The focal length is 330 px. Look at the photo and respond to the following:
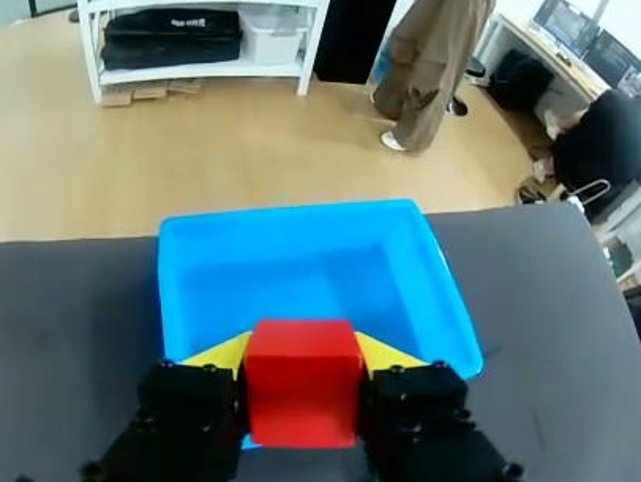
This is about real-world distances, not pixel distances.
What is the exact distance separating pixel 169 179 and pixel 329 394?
1275 millimetres

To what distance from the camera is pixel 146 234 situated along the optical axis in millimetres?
1051

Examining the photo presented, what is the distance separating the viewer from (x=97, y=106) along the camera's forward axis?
4.230 ft

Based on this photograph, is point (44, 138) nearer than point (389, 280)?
No

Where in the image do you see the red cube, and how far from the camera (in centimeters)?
(303, 386), 9.1 centimeters

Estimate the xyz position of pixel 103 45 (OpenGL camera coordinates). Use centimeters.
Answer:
(-104.0, 92.1, -113.5)

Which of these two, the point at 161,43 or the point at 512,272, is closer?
the point at 512,272

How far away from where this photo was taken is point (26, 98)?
1.191 m

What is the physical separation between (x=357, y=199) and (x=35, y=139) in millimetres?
1560

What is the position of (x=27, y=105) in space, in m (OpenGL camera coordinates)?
(-1.611, 0.707, -1.176)

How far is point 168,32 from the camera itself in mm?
1198

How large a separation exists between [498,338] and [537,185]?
202.5cm

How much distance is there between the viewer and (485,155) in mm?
1828

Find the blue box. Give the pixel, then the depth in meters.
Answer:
(319, 220), 0.275 meters

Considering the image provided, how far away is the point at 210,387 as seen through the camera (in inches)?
3.02

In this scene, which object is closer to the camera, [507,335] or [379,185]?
[507,335]

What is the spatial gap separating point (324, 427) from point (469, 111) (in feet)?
8.025

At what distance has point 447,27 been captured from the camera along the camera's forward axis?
1095 millimetres

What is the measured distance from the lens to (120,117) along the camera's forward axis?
1.288 meters
